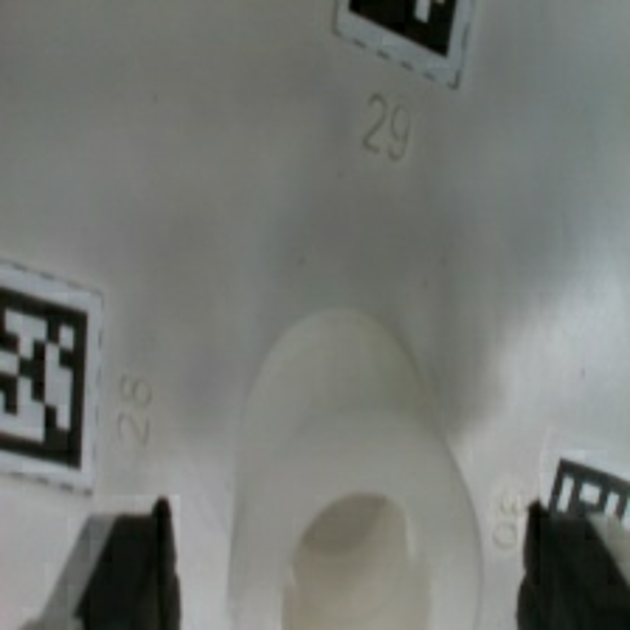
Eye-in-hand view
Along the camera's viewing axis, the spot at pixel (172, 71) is 8.7cm out.
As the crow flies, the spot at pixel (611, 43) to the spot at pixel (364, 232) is 5.8cm.
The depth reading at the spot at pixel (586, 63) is 9.6cm.
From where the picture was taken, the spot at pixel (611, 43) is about 9.5cm away.
